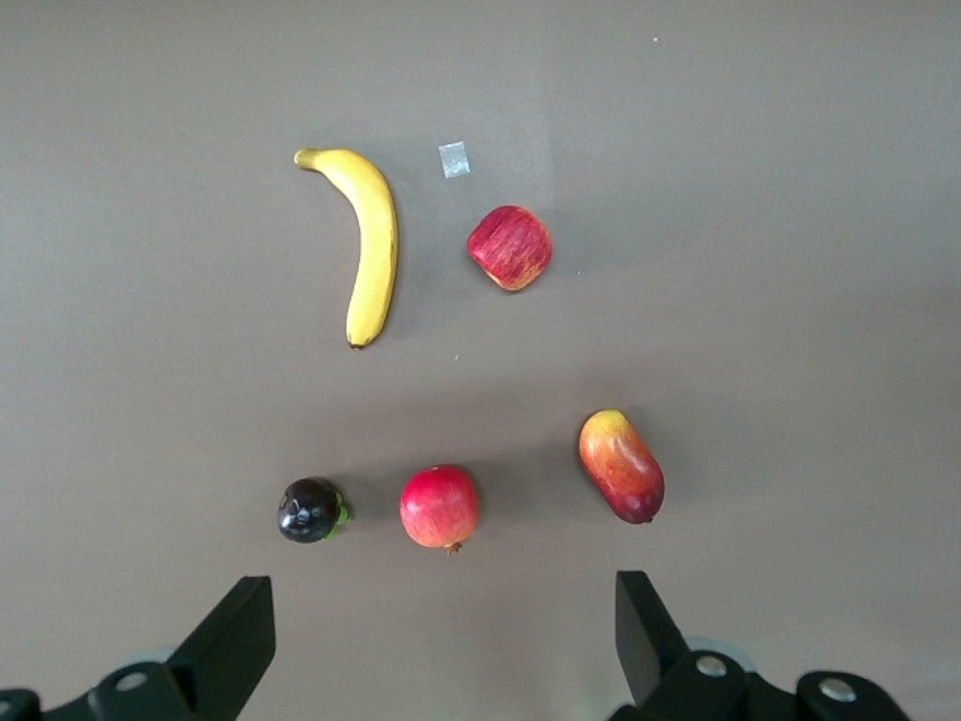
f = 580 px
What's the actual width across the apple at (512,247)? No need to be exact.
Approximately 70mm

Find the depth of the banana. No need to be exact.
Approximately 525mm

What's the depth of the apple at (512,247) in this frame? No need to be exact.
Approximately 510mm

